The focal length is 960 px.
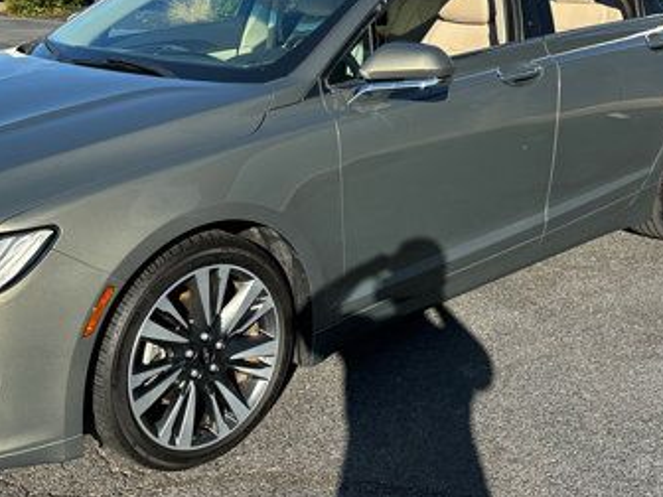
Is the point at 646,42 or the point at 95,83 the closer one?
the point at 95,83

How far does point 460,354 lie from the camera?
12.6 feet

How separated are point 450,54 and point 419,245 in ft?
2.51

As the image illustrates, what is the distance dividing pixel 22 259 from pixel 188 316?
60 centimetres

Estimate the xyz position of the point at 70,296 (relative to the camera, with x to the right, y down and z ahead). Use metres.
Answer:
(-0.69, 0.13, 2.49)

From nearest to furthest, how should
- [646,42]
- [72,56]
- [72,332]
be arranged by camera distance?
[72,332]
[72,56]
[646,42]

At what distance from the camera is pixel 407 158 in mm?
3364

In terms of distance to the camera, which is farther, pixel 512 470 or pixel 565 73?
pixel 565 73

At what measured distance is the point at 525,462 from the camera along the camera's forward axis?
311 centimetres

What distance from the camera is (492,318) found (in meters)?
4.22

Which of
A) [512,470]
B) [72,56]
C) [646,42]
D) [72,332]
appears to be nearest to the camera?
[72,332]

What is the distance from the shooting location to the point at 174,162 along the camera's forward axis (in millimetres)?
2726

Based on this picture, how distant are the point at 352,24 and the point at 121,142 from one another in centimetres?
101

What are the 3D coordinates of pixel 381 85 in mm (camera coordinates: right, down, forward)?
(165, -540, 3202)

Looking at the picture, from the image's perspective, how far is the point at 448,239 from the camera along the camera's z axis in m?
3.63

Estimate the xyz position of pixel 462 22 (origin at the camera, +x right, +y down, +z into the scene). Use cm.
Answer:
(53, -92, 397)

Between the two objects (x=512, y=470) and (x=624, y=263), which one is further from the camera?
(x=624, y=263)

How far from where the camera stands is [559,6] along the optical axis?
4.25 m

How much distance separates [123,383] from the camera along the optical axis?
2.70 m

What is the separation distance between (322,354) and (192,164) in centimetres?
89

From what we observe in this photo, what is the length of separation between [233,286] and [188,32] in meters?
1.26

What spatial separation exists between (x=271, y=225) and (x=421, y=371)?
1.04 meters

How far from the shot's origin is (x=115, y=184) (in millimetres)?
2589
